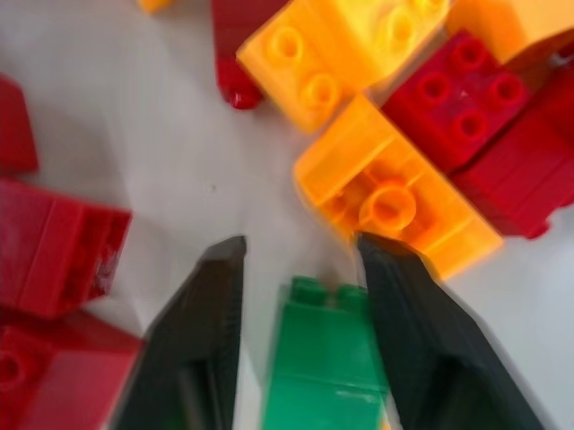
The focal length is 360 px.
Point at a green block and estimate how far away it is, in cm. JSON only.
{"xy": [329, 385], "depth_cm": 8.9}
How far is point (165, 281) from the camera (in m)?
0.119
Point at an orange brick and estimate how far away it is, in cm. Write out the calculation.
Location: (361, 175)
Endpoints: (323, 136), (459, 272)
Size in the image = sqrt((459 - 323)^2 + (272 - 136)^2) = 192 px
Real size ≈ 5.5 cm
Depth = focal length * real size / size in the image = 360 * 5.5 / 192 = 10.3 cm
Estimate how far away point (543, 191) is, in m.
0.103
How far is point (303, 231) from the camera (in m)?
0.121
